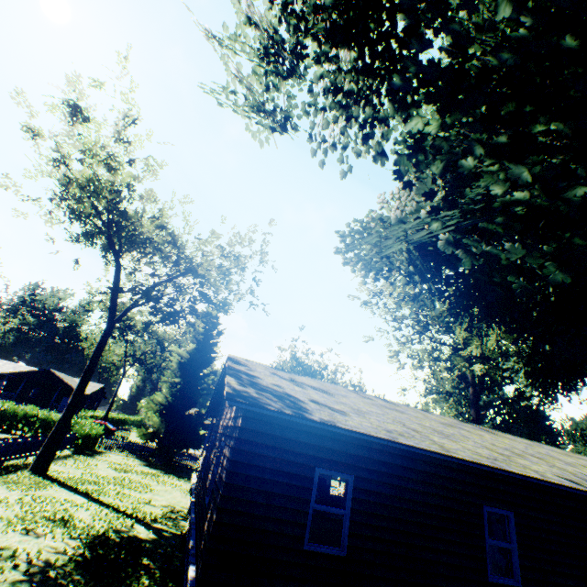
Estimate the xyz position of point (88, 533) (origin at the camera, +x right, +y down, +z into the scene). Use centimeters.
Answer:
(-670, 783, 959)

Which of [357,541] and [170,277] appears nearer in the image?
[357,541]

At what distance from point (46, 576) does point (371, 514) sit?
25.8 feet

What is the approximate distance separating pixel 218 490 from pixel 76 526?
6.99 meters

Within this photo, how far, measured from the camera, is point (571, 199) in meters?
3.99

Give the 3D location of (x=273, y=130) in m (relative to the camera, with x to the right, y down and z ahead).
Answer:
(-0.68, -5.63, 10.16)

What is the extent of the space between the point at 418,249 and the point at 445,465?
6867mm

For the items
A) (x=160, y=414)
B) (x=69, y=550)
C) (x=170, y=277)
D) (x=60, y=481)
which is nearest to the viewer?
(x=69, y=550)

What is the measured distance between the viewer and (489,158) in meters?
4.24

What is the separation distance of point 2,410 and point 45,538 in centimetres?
2393

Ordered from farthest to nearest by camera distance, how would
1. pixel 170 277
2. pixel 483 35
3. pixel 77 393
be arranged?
pixel 170 277 > pixel 77 393 > pixel 483 35

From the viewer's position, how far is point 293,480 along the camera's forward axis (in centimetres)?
695

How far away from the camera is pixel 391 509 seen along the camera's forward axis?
24.1 ft

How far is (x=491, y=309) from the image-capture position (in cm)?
1202

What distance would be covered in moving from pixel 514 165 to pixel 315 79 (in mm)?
7868

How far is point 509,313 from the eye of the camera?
9.35 meters

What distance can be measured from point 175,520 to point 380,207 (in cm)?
1655

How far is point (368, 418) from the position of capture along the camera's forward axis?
819 centimetres

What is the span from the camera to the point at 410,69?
14.6 ft

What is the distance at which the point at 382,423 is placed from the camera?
814cm

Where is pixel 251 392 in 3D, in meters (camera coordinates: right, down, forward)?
(-1.00, 2.37, 7.06)

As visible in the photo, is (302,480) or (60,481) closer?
(302,480)

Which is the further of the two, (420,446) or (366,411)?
(366,411)
